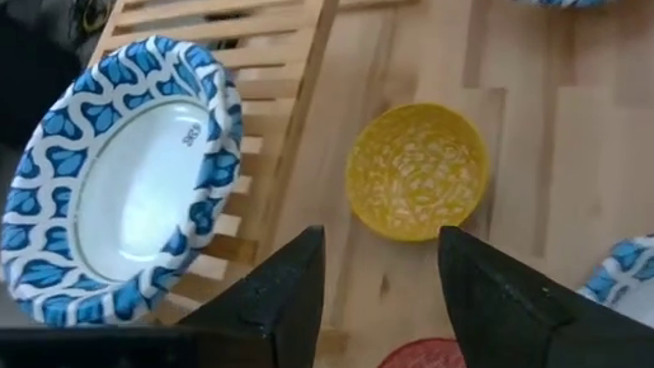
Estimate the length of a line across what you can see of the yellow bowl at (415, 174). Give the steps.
Actual span ≈ 11.8 cm
Edges: (417, 104), (417, 240)
Span in the image = 240 - 104 = 136 px
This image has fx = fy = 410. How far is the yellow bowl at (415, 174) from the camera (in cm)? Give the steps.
Depth = focal length · actual span / span in the image = 410 · 11.8 / 136 = 35.6 cm
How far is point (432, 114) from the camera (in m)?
0.360
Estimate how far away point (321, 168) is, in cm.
44.4
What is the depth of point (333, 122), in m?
0.458
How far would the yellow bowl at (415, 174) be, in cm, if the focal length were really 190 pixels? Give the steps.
Depth = focal length · actual span / span in the image = 190 · 11.8 / 136 = 16.5 cm
